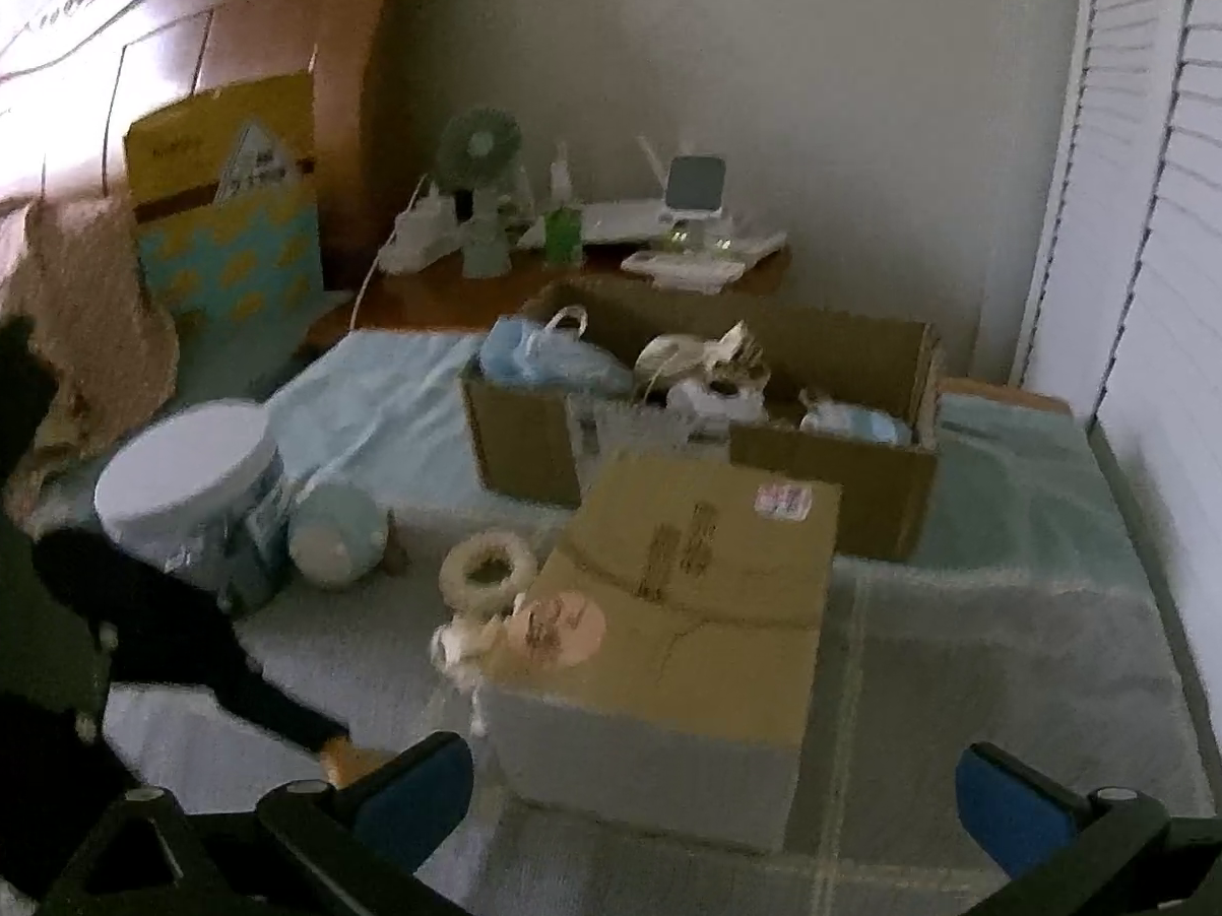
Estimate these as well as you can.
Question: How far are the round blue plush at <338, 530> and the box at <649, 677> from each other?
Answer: approx 17.8 cm

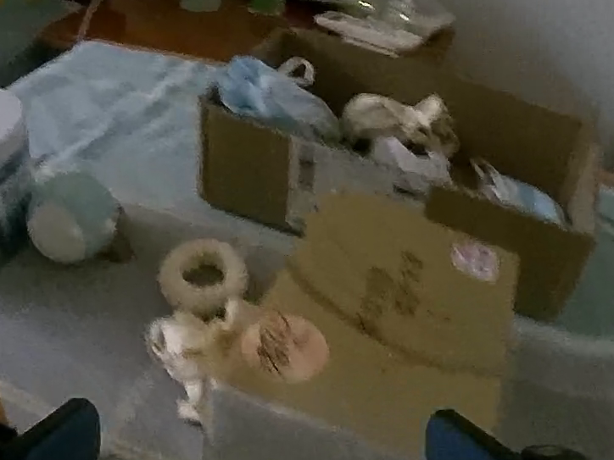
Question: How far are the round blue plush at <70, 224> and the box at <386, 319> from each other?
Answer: approx 16.6 cm

